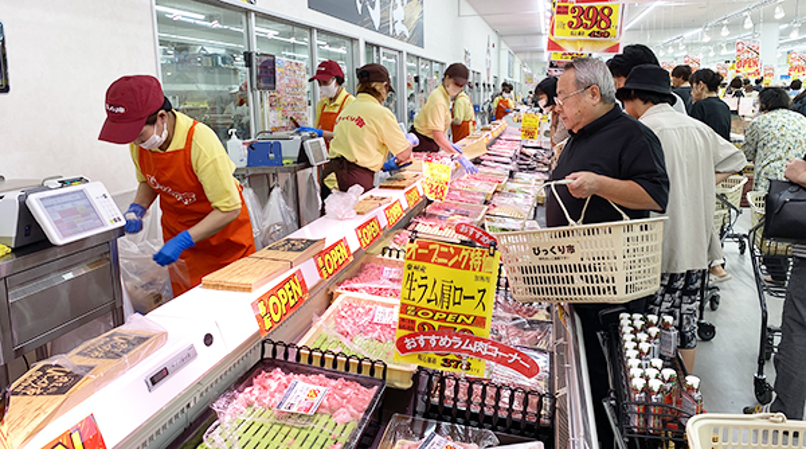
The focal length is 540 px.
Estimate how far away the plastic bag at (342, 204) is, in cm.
285.4
